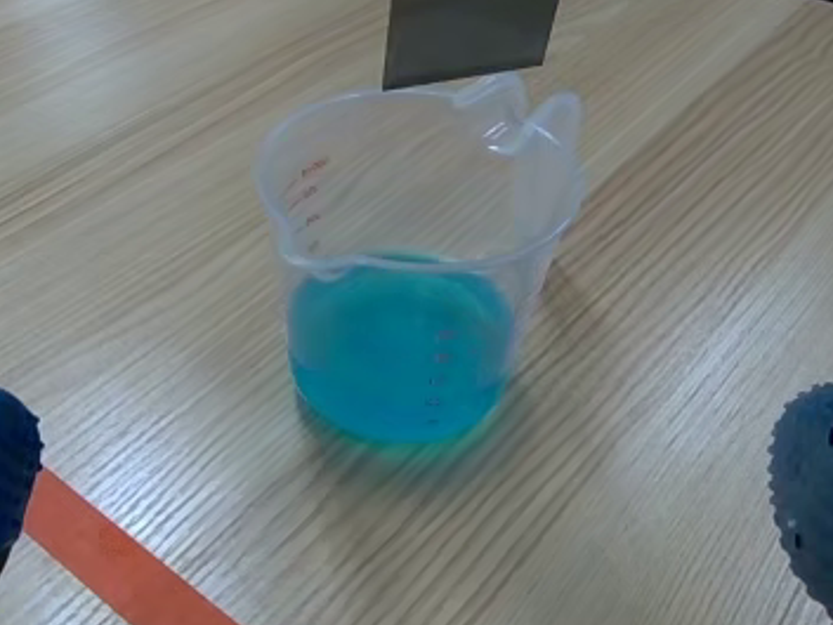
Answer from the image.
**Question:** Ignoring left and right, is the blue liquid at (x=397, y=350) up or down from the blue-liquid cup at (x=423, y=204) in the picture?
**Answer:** down

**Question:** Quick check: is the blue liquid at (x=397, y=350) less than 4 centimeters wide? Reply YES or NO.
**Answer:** NO

